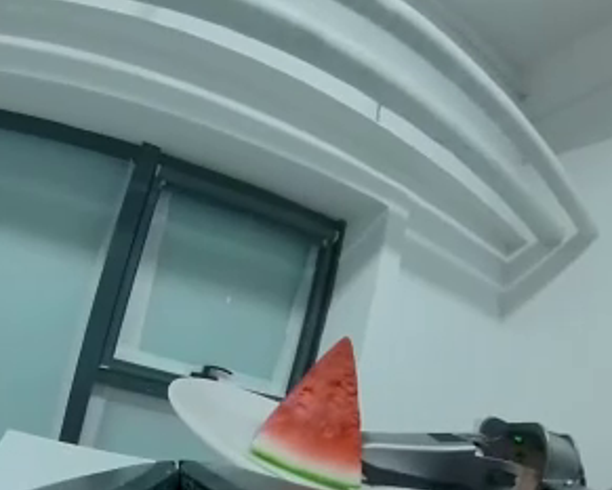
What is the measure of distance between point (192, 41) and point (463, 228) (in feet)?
4.718

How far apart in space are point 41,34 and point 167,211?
31.95 inches

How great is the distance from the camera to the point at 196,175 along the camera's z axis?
3.938 feet

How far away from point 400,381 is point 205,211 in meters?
1.046

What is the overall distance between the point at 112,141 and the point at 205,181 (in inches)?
15.97

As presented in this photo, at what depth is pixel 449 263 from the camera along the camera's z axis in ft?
5.093

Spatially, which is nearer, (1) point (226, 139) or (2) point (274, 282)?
(1) point (226, 139)

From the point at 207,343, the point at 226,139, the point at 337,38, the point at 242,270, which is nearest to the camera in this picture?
the point at 337,38

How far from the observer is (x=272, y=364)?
130.9 cm

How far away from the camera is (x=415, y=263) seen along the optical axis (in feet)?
4.650

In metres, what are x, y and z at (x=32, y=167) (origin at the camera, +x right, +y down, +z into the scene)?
(-1.013, -0.363, 0.929)

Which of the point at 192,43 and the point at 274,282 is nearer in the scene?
the point at 192,43

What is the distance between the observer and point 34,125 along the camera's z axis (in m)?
0.926

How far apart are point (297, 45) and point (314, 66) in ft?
0.296

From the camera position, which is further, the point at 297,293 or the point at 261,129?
the point at 297,293

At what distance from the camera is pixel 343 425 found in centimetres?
14.3

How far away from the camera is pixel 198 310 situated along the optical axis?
1179mm

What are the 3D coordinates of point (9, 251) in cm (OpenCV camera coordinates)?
(-105.7, -2.1, 82.5)

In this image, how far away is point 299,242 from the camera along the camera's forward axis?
1472mm

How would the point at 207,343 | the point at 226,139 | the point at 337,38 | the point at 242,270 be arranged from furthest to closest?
1. the point at 242,270
2. the point at 207,343
3. the point at 226,139
4. the point at 337,38

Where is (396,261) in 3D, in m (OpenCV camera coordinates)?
(0.349, 0.060, 1.309)

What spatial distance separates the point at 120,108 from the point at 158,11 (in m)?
0.337

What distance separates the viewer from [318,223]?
1451mm
